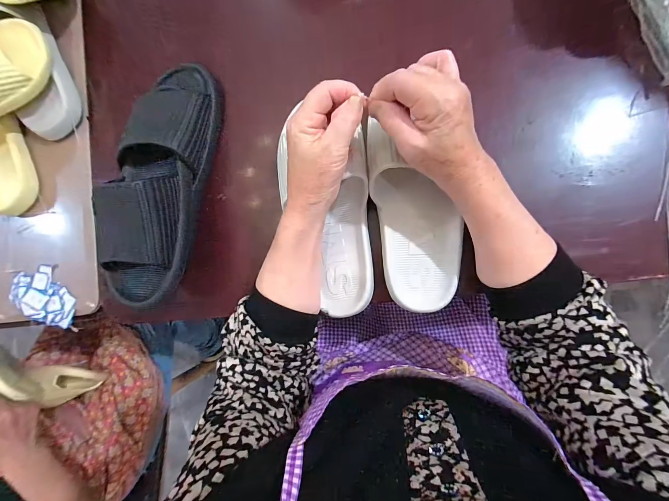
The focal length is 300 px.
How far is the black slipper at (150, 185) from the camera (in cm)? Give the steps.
Edge pixels: (186, 63), (126, 305)
Real size parallel to the image plane ≈ 29.8 cm
Size in the image = √((186 - 126)² + (305 - 63)²) = 249 px
Distance = focal length · real size / size in the image = 300 · 29.8 / 249 = 35.9 cm
